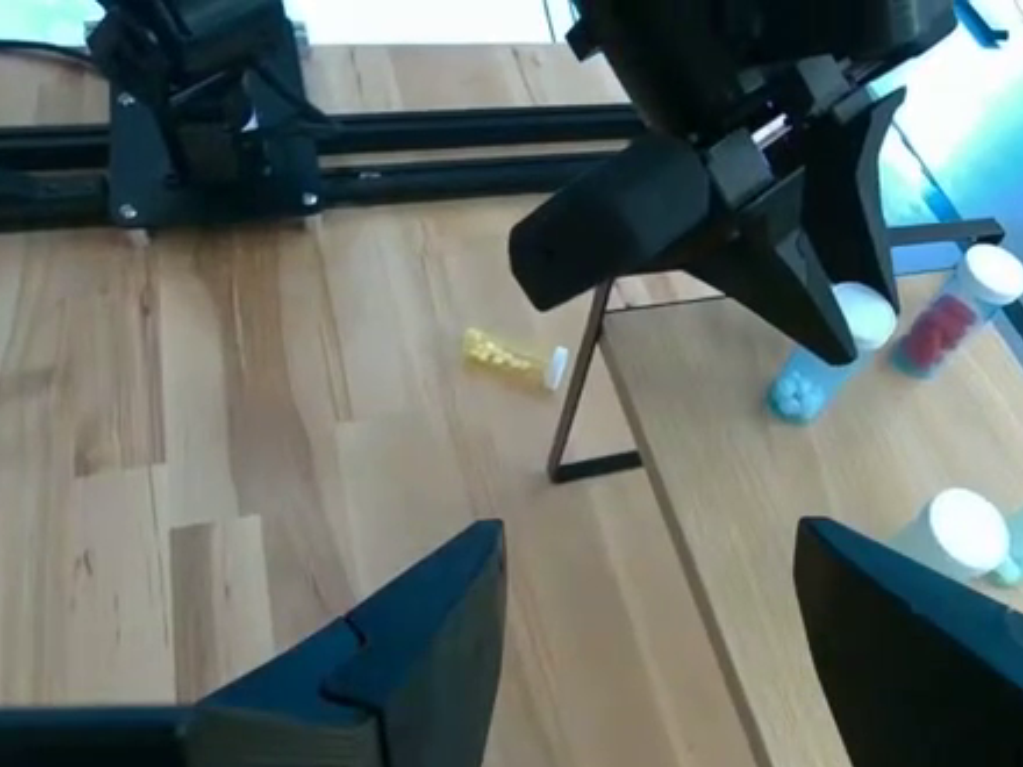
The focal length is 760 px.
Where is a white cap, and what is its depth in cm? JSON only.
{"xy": [991, 270], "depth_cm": 29.5}
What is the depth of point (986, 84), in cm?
248.5
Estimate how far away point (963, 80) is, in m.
2.475
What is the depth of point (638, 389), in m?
0.308
